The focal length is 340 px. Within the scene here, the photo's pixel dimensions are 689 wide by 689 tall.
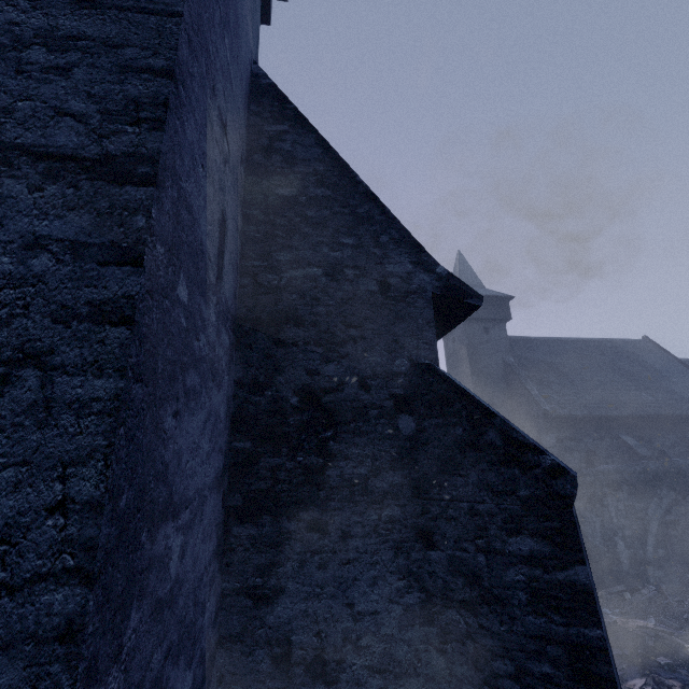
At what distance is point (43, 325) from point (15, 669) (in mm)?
1138

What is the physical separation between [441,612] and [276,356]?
9.96 ft

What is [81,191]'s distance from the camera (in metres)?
1.60

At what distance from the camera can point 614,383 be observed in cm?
2134

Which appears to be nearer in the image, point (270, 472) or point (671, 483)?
point (270, 472)

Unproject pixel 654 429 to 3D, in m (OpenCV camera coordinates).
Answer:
(17.32, 4.73, 19.28)

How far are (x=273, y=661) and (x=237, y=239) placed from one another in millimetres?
4224

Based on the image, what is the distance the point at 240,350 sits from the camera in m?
3.94

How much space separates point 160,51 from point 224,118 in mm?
1430

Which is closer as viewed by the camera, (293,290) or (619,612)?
(293,290)

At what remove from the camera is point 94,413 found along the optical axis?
131 cm

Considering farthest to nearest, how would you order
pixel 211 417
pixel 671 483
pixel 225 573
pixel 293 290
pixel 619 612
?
pixel 671 483 > pixel 619 612 > pixel 293 290 > pixel 225 573 > pixel 211 417

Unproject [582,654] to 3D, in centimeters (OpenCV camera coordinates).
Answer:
(188, 244, 271)

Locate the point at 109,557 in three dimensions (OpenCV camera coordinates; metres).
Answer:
(-0.85, 0.77, 1.25)

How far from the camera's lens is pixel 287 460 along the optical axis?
3631mm

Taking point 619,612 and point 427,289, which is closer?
point 427,289

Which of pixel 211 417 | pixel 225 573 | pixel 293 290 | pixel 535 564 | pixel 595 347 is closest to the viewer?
pixel 211 417

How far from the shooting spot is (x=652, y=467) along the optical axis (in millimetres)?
14102

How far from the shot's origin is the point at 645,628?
941 centimetres

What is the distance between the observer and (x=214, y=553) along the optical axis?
9.58 ft

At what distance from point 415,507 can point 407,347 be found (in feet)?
5.85

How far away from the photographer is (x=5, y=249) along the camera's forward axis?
1463mm

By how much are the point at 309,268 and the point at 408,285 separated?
1.30 m
